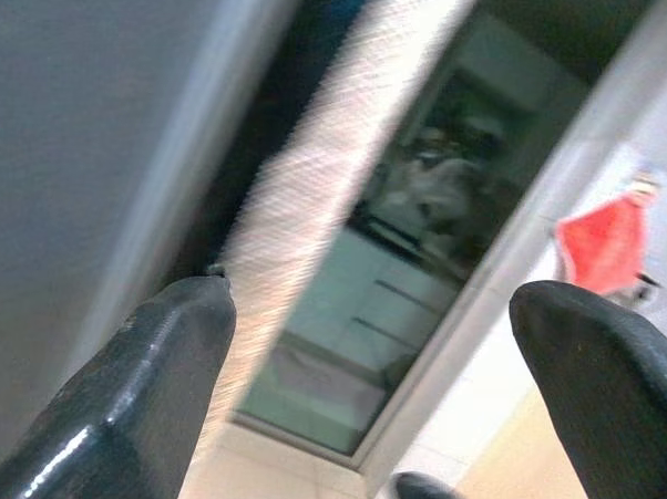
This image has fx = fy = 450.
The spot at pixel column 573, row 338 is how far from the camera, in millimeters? 78 mm.
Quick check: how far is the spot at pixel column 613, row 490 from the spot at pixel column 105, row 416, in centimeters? 7.3 cm.
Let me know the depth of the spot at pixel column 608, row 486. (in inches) 2.7 in.
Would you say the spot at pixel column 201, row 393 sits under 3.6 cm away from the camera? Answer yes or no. No.
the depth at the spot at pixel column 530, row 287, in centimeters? 9.8 cm.
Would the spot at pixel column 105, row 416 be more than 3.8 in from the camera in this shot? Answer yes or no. No.
